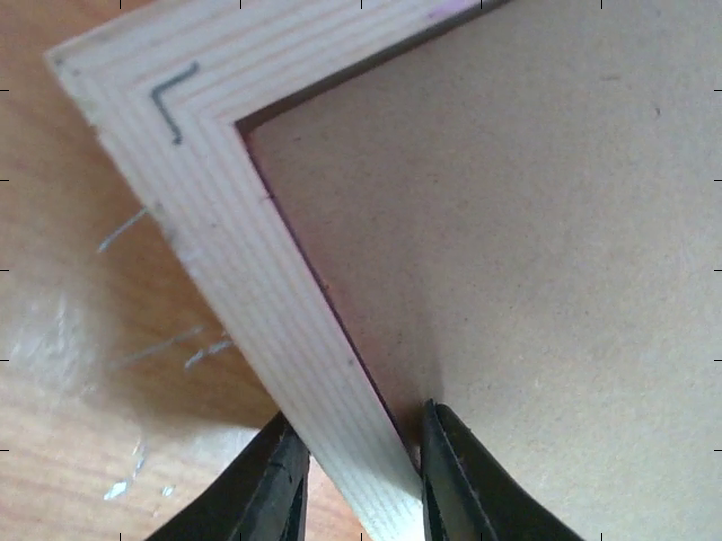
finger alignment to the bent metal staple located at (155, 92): 30 mm to the left and 68 mm up
